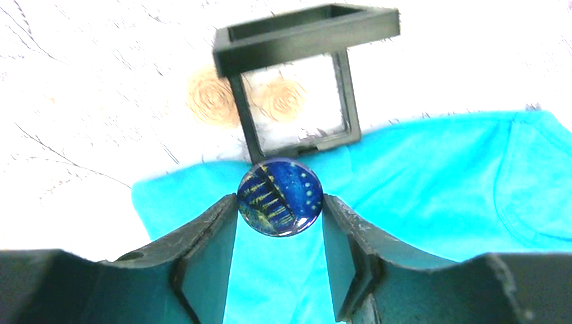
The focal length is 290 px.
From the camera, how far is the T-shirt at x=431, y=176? The estimated depth of the T-shirt at x=431, y=176 from the camera is 19.9 centimetres.
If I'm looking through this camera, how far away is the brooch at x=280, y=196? The distance between the camera and the brooch at x=280, y=196 comes out to 13.9 centimetres.
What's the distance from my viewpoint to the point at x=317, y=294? The distance from the camera to the point at x=317, y=294 is 21.3 centimetres.
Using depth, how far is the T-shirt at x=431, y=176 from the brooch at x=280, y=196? The vector from the T-shirt at x=431, y=176 to the brooch at x=280, y=196 has a length of 11.9 centimetres.
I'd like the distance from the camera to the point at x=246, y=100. The depth of the point at x=246, y=100 is 17.0 centimetres.
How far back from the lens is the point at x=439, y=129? The point at x=439, y=129 appears at a camera distance of 18.7 centimetres.
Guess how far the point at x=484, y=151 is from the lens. The distance between the camera and the point at x=484, y=151 comes out to 19.4 centimetres.
